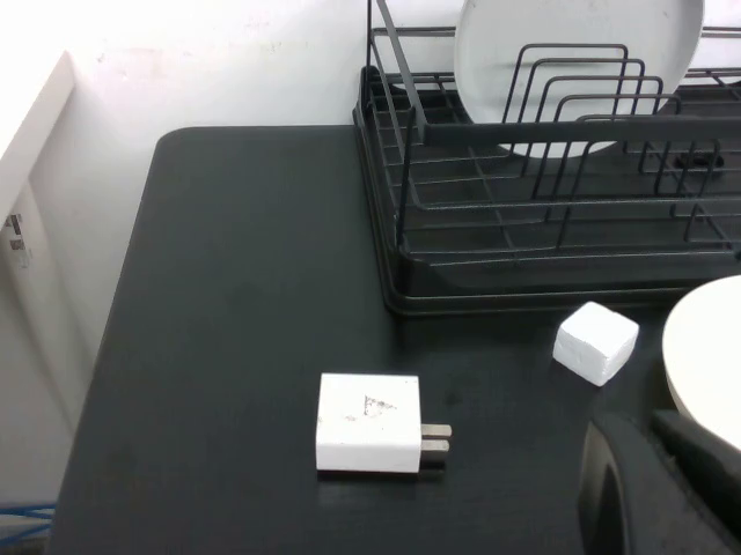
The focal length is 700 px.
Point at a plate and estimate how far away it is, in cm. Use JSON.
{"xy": [660, 31], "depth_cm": 54.2}
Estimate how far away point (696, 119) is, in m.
0.385
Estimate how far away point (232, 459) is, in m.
0.371
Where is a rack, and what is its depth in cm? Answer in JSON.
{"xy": [484, 228], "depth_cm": 52.7}
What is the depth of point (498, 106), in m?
0.570
